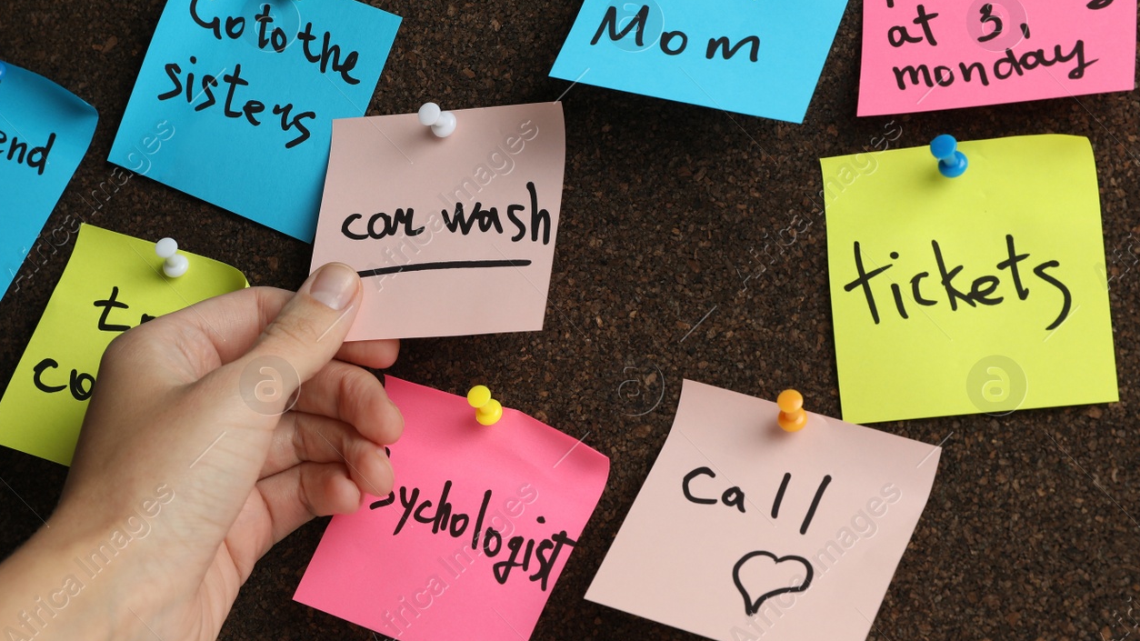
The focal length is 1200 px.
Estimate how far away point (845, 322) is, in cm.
33.6
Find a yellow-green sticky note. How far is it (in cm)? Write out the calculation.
Position in the image: (968, 281)
Edges: (832, 289), (1105, 272)
Span in pixels = sqrt((1105 - 832)^2 + (289 - 272)^2) = 274 px
Actual span: about 7.5 cm
Distance from the camera = focal length * actual span / span in pixels = 1200 * 7.5 / 274 = 32.8 cm
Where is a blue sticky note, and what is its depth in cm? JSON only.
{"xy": [718, 0], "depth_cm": 34.3}
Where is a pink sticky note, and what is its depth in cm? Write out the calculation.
Position in the image: (768, 528)
Edges: (599, 565), (925, 505)
Span in pixels = sqrt((925 - 599)^2 + (565 - 505)^2) = 331 px
Actual span: about 9.1 cm
Distance from the camera = focal length * actual span / span in pixels = 1200 * 9.1 / 331 = 33.0 cm
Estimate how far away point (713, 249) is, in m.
0.347
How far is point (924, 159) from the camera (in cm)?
33.4
